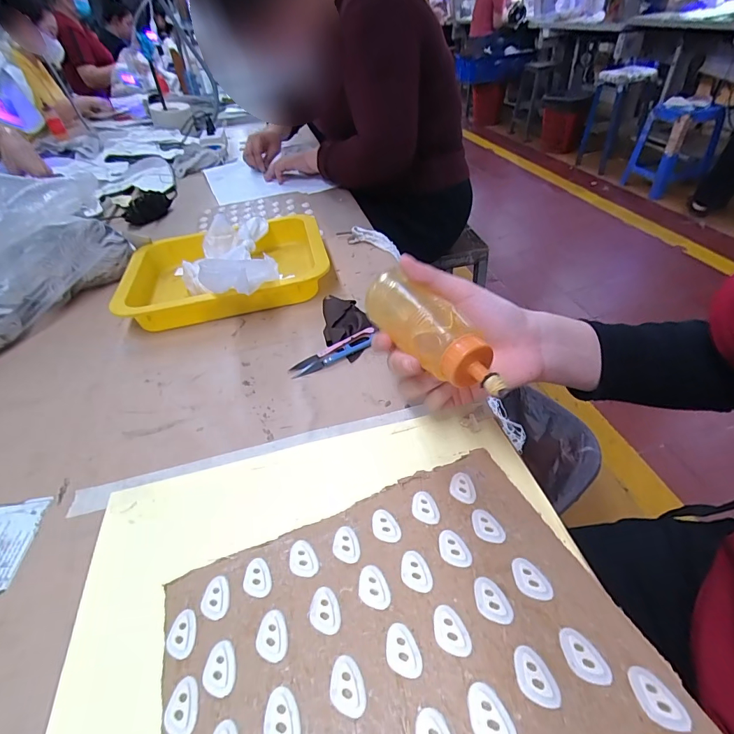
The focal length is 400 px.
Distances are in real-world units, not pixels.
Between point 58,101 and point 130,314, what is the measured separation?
1761 millimetres

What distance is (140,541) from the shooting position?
28.5 cm

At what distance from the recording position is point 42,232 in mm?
491

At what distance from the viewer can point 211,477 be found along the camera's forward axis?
0.319 metres

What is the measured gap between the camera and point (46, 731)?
21.3cm

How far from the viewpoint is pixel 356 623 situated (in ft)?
0.747

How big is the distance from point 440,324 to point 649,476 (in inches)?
42.92

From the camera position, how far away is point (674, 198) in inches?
83.69

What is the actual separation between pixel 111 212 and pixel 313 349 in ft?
2.505

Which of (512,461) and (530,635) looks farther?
(512,461)

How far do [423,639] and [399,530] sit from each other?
6.5 centimetres

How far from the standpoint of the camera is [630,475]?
105.9 centimetres

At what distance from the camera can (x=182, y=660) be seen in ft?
0.736

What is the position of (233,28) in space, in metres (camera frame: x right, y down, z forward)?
(-0.283, -0.715, 0.851)

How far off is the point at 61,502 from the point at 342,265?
0.393 m

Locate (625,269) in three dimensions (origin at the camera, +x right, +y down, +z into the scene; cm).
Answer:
(113.0, -42.7, 176.5)

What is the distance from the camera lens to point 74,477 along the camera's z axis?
33.0 cm

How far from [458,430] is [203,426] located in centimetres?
22.3

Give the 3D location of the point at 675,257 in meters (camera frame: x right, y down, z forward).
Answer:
(1.372, -0.486, 1.793)

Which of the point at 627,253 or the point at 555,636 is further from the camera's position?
the point at 627,253

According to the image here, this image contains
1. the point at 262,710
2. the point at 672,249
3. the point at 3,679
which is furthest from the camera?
the point at 672,249

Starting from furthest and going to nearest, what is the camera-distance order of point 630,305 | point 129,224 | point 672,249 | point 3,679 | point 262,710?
point 672,249, point 630,305, point 129,224, point 3,679, point 262,710

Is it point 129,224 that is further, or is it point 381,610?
point 129,224
